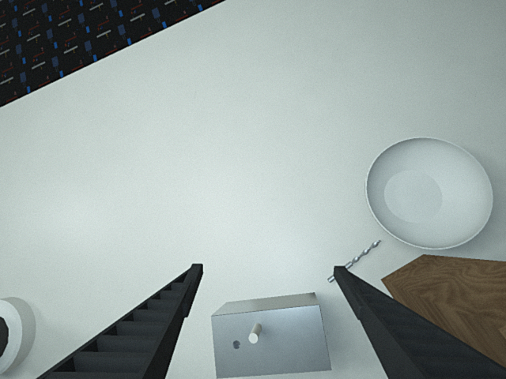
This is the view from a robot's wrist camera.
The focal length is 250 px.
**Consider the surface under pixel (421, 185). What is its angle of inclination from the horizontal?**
0 degrees

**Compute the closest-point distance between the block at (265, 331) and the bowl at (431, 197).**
9.6 centimetres

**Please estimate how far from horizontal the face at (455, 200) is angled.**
32 degrees

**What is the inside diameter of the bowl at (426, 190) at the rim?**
11.4 centimetres

